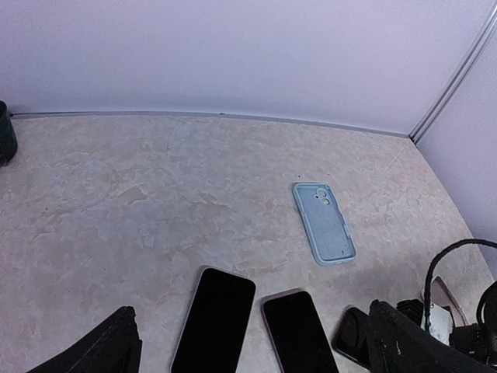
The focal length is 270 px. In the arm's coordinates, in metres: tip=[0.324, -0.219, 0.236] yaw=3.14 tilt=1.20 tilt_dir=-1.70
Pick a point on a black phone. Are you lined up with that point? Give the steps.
Black phone: pixel (210, 347)
Spot straight below the gripper: (194, 363)
Gap right in the picture ≈ 0.016 m
Gap up in the picture ≈ 0.019 m
Picture right, in the arm's axes = (cos(yaw), sin(yaw)) = (cos(3.14), sin(3.14)) = (-1.000, 0.002)
Picture up, in the arm's axes = (-sin(yaw), cos(yaw)) = (-0.002, -1.000)
Move = gap right × picture right + gap up × picture up = 0.016 × (-1.000, 0.002) + 0.019 × (-0.002, -1.000) = (-0.016, -0.019) m
Target = tip + move = (0.324, -0.219) + (-0.016, -0.019) = (0.308, -0.238) m
Length of the move = √((-0.016)² + (-0.019)²) = 0.025 m
Lined up (within 0.02 m)? 0.025 ≥ 0.02, so no
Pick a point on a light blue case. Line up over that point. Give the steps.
Light blue case: pixel (330, 240)
Spot straight below the gripper: (194, 363)
Gap right in the picture ≈ 0.198 m
Gap up in the picture ≈ 0.186 m
Picture right, in the arm's axes = (cos(yaw), sin(yaw)) = (cos(3.14), sin(3.14)) = (-1.000, 0.002)
Picture up, in the arm's axes = (-sin(yaw), cos(yaw)) = (-0.002, -1.000)
Move = gap right × picture right + gap up × picture up = 0.198 × (-1.000, 0.002) + 0.186 × (-0.002, -1.000) = (-0.198, -0.186) m
Target = tip + move = (0.324, -0.219) + (-0.198, -0.186) = (0.126, -0.405) m
Length of the move = √((-0.198)² + (-0.186)²) = 0.272 m
Lined up already (within 0.02 m)? 0.272 ≥ 0.02, so no
